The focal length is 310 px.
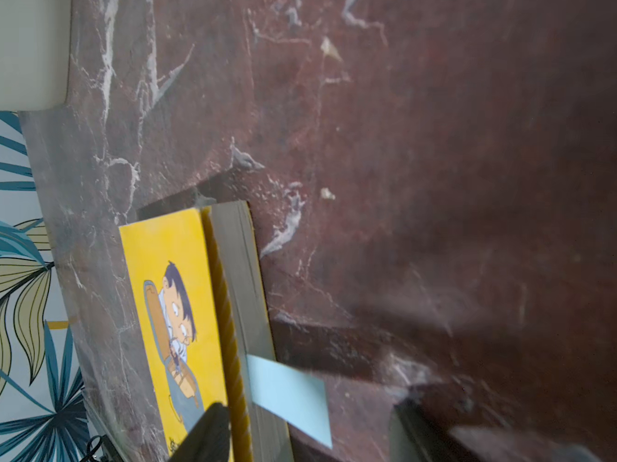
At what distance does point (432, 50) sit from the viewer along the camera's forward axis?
0.074 metres

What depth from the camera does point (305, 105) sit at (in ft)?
0.338

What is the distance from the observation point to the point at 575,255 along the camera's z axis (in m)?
0.062

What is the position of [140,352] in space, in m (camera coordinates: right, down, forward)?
(-0.161, 0.109, 0.294)

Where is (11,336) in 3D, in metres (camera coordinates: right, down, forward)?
(-0.595, 0.198, 0.615)

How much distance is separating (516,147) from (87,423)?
3.070ft

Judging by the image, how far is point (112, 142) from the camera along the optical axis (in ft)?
0.792

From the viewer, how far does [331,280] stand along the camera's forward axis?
107 mm

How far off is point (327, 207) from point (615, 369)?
2.99 inches

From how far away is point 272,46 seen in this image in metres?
0.109

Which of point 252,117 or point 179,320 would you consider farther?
point 179,320

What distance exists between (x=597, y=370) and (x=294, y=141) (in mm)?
96

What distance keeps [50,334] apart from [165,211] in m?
0.692

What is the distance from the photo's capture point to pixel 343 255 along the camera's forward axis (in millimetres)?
102

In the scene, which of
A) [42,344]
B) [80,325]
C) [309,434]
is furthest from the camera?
[42,344]

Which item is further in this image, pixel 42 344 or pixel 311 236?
pixel 42 344

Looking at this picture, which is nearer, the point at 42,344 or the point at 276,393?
the point at 276,393

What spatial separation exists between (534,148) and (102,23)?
0.264 meters

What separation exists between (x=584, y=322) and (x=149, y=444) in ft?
1.343

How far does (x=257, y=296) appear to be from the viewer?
13.7cm

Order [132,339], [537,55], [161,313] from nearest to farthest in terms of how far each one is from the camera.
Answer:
[537,55], [161,313], [132,339]

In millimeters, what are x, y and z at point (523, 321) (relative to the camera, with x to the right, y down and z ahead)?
(48, 19, 69)

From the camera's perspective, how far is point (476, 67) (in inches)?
2.68
